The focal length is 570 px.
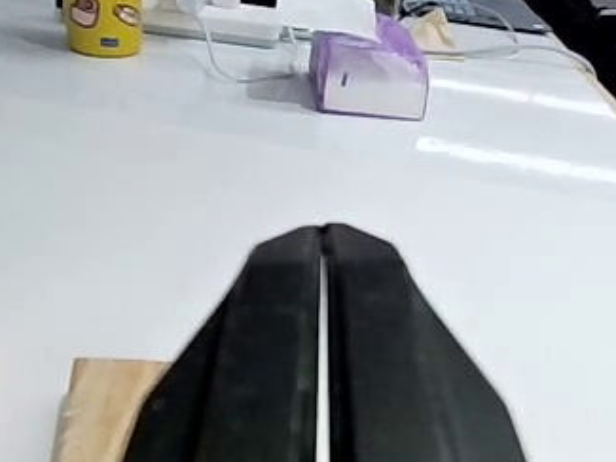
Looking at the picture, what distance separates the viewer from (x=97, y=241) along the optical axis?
296 millimetres

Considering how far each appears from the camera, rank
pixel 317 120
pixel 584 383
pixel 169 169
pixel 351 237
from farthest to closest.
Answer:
pixel 317 120, pixel 169 169, pixel 584 383, pixel 351 237

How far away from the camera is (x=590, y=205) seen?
1.327ft

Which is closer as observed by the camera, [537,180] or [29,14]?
[537,180]

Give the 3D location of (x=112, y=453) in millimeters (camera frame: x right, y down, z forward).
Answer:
(-58, 66, 173)

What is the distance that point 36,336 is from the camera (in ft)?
0.774

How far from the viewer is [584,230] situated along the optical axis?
373 millimetres

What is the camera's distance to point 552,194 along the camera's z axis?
41.2 centimetres

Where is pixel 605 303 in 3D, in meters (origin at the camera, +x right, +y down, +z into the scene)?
(0.157, 0.038, 0.305)

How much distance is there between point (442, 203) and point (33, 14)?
52.8 cm

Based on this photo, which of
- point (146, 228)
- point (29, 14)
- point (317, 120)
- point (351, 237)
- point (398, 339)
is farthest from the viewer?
point (29, 14)

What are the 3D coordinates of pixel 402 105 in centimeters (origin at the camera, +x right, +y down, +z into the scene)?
(8.3, -11.1, 50.2)

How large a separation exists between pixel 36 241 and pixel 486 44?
0.679m

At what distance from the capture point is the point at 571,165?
464 mm

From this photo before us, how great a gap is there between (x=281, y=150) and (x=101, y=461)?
282 mm

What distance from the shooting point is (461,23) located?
882 mm

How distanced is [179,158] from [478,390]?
34.7cm

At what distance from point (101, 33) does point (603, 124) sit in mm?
493

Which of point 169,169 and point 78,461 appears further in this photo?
point 169,169

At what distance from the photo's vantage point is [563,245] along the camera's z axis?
0.353 m

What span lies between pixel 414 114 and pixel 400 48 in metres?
0.058

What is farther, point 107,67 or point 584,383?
point 107,67

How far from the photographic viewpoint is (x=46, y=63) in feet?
1.695
